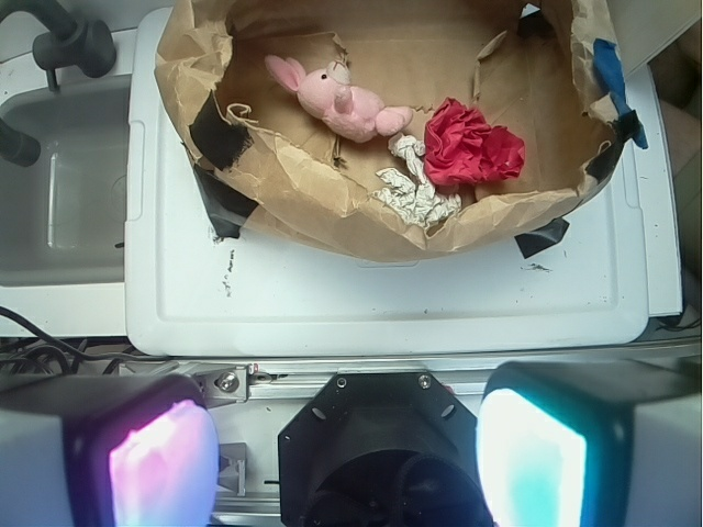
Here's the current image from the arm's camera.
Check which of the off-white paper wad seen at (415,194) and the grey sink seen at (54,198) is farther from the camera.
grey sink
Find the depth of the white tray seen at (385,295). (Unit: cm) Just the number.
26.8
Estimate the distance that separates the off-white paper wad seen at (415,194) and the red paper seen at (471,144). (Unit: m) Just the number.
0.047
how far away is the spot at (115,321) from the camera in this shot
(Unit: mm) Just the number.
276
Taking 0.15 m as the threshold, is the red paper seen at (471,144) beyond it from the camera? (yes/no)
Yes
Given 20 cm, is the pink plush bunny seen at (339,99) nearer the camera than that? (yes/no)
No
